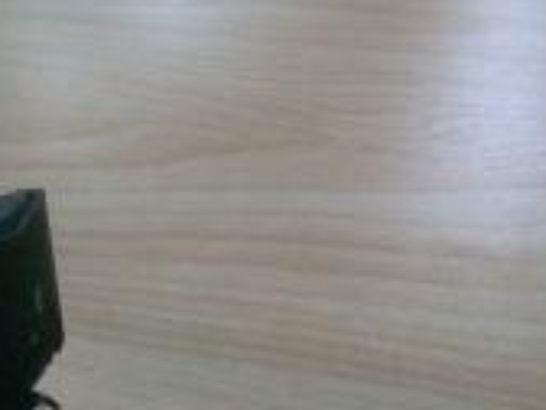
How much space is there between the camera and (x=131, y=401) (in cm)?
15.2

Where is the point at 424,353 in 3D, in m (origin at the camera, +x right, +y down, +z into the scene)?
(0.034, 0.033, 0.158)

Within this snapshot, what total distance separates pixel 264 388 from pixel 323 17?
18.2 centimetres

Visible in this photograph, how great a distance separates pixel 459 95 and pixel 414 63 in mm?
26

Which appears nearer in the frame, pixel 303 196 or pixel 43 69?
pixel 303 196

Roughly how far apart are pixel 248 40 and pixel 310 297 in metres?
0.14

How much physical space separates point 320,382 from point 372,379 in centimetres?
1.1

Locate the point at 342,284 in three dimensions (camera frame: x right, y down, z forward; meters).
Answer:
(0.018, 0.020, 0.175)

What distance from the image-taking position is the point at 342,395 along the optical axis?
0.493 feet

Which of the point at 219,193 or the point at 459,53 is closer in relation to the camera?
the point at 219,193

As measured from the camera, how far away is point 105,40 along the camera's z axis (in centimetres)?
27.8

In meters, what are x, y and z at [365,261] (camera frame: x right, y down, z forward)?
(0.024, 0.014, 0.180)

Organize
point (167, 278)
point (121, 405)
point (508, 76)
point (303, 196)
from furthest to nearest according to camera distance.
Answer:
point (508, 76)
point (303, 196)
point (167, 278)
point (121, 405)

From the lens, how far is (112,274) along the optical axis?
18.0 centimetres

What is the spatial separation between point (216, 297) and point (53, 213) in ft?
0.19

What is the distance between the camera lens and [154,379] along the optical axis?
15.6cm

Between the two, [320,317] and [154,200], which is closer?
[320,317]

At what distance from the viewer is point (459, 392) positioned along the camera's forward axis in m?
0.15

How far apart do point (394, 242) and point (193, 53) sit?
12.2 cm

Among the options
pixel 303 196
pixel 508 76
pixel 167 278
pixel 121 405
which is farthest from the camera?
pixel 508 76

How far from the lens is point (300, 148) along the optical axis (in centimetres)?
21.9

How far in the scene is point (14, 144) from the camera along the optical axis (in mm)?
225

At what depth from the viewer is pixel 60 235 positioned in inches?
7.58
